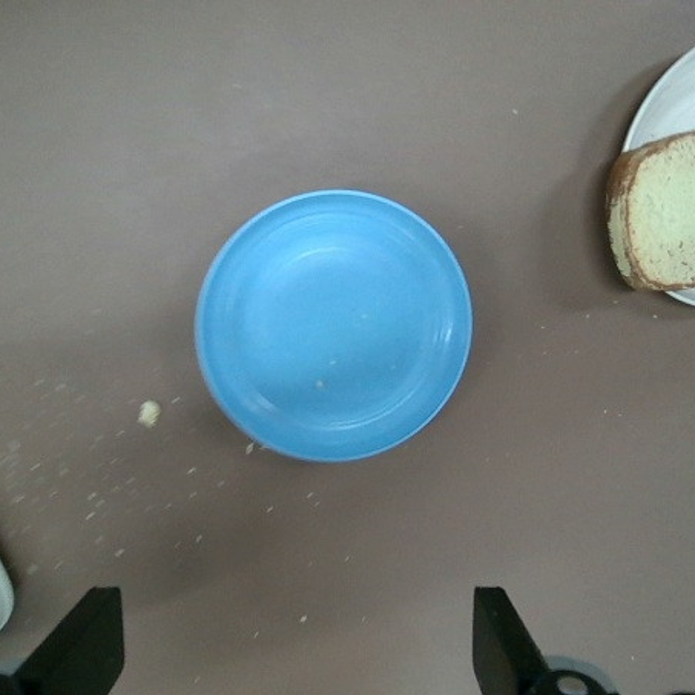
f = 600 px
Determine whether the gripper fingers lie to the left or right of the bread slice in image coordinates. Left
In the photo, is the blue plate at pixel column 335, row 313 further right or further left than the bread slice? Left
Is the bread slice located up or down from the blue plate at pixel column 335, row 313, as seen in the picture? Up
